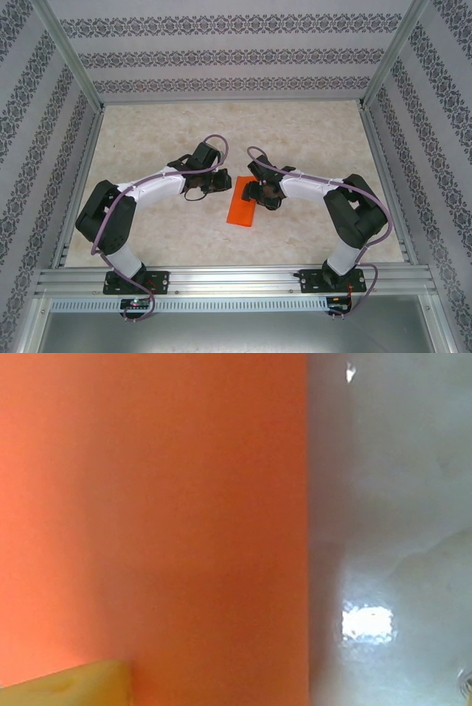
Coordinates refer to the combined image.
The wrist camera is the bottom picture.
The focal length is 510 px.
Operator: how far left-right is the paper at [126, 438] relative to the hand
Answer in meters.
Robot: For the fingers to line up with the paper at [126, 438], the hand should shift 0.032 meters to the left.
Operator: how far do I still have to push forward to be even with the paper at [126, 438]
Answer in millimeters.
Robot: Moving straight along its axis, the tool tip reaches the level of the paper at [126, 438] after 14 millimeters.
